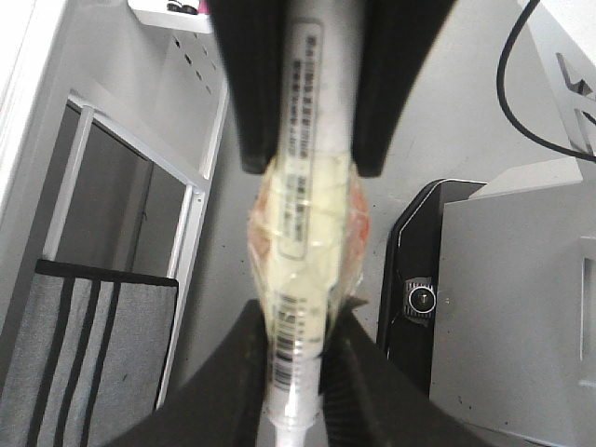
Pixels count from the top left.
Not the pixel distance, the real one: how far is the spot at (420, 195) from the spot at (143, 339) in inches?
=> A straight line from the spot at (420, 195) to the spot at (143, 339) would be 25.1 inches long.
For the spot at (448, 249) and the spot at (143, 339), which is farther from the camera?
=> As for the spot at (448, 249) and the spot at (143, 339), the farther away is the spot at (448, 249).
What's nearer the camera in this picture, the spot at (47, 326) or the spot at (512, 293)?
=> Between the spot at (47, 326) and the spot at (512, 293), the one more in the foreground is the spot at (47, 326).
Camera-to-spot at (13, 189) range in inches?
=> In this image, the depth of the spot at (13, 189) is roughly 10.8 inches.
